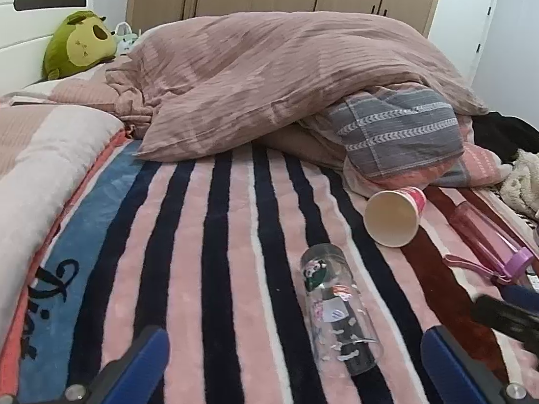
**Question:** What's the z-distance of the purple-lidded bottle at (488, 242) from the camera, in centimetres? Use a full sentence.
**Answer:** The depth of the purple-lidded bottle at (488, 242) is 45.6 centimetres.

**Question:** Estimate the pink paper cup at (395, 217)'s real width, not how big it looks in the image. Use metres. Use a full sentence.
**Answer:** A grasp on the pink paper cup at (395, 217) requires a jaw opening of about 0.081 metres.

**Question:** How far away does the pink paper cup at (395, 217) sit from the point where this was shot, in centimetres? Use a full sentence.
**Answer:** The pink paper cup at (395, 217) appears at a camera distance of 40.9 centimetres.

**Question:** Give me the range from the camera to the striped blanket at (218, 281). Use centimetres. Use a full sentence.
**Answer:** The distance from the camera to the striped blanket at (218, 281) is 32.0 centimetres.

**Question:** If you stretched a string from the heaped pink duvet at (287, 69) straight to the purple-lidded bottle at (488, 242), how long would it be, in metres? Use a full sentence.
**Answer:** Going straight from the heaped pink duvet at (287, 69) to the purple-lidded bottle at (488, 242) covers 0.499 metres.

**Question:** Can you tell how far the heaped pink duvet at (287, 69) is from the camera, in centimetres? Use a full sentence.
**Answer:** The distance between the lens and the heaped pink duvet at (287, 69) is 52.5 centimetres.

